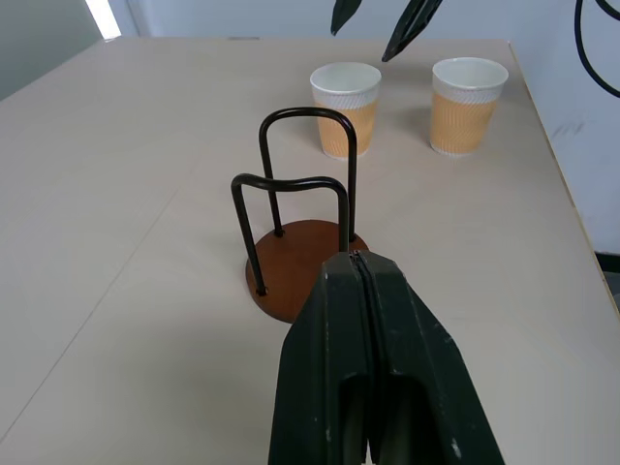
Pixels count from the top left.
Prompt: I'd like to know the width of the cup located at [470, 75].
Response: 0.060 metres

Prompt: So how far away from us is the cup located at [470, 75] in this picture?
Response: 0.400 metres

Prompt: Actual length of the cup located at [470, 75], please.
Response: 0.099 metres

